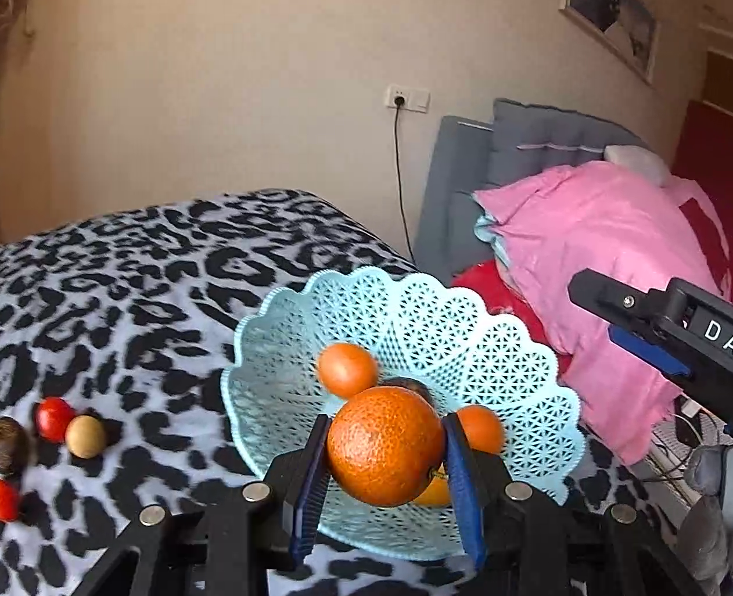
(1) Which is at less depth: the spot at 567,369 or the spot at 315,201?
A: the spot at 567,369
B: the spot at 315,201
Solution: B: the spot at 315,201
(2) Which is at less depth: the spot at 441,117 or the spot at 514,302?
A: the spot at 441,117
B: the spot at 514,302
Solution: B: the spot at 514,302
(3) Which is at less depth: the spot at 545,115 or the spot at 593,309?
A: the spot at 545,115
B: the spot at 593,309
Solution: B: the spot at 593,309
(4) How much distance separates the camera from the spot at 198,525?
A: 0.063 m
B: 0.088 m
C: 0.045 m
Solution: A: 0.063 m
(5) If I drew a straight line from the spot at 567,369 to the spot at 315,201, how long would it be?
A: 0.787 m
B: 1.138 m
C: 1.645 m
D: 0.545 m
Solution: A: 0.787 m
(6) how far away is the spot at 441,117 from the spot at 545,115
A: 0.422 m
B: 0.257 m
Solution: A: 0.422 m
